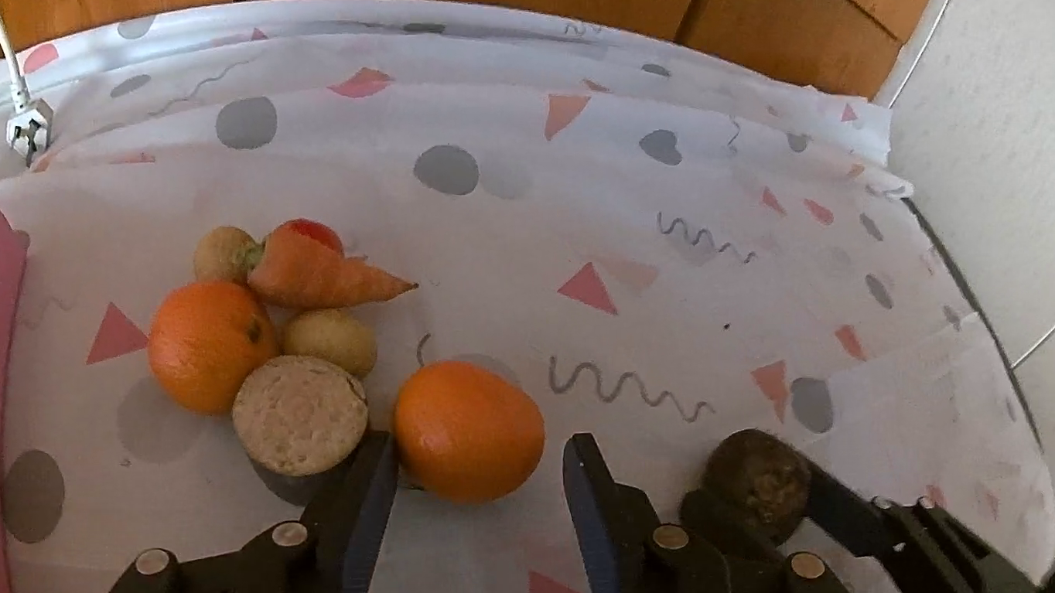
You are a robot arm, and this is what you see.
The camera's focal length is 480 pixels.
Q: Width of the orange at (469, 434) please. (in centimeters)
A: 3.8 centimeters
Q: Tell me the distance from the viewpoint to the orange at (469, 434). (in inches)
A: Looks like 4.2 inches.
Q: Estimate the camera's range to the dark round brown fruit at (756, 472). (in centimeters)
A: Depth: 12.9 centimeters.
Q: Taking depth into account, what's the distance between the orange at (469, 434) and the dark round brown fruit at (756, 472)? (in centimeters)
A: 9.7 centimeters
